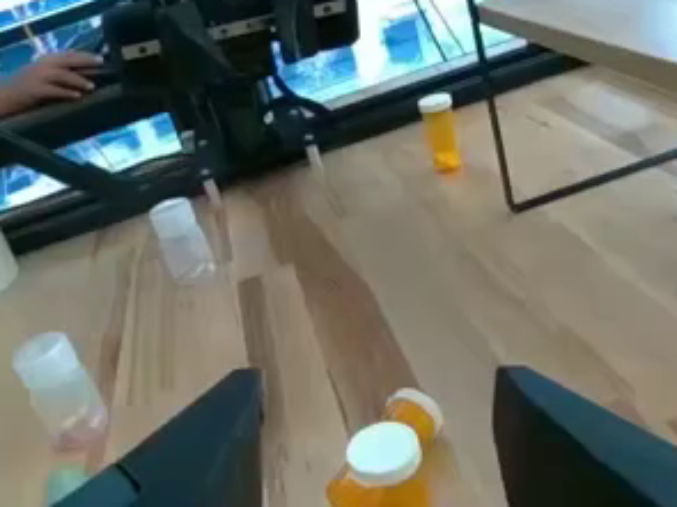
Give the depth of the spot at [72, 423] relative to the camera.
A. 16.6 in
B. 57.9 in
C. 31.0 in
A
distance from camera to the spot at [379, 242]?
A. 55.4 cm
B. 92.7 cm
A
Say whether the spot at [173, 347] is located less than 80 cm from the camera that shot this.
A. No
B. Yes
B
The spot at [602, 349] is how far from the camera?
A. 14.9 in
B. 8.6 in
A
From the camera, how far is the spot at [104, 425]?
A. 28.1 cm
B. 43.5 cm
B
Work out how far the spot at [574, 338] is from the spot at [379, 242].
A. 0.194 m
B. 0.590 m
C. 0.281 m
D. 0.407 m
A
